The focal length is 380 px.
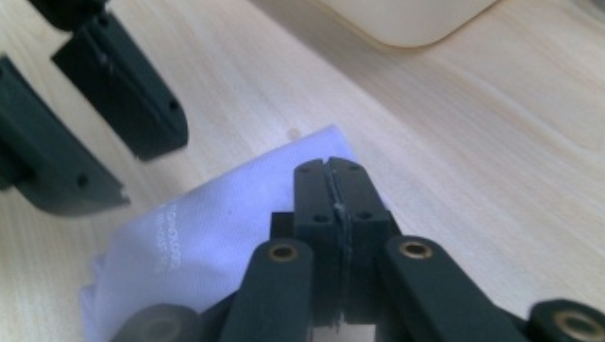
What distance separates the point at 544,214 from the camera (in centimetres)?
13.2

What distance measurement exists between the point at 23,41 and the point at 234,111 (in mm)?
161

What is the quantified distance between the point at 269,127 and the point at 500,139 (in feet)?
0.308

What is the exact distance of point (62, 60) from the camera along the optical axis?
10.1cm

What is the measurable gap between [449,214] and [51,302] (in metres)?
0.150

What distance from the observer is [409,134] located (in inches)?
6.15

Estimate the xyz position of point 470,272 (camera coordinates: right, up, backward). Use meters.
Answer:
(0.055, -0.033, -0.126)

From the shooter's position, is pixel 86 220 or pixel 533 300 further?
pixel 86 220

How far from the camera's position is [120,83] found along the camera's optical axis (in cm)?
10.1

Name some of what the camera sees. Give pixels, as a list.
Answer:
- folded lavender cloth (211, 239)

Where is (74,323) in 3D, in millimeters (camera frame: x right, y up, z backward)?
(-82, -55, -134)

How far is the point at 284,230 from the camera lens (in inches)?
2.98

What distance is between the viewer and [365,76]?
0.175m

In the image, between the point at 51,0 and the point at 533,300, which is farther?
the point at 533,300

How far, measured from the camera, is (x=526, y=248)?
127 millimetres

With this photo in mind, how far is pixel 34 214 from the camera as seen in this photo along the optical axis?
0.161 metres

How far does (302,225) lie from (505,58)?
15.1cm

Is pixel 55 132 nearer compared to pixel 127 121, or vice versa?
pixel 55 132
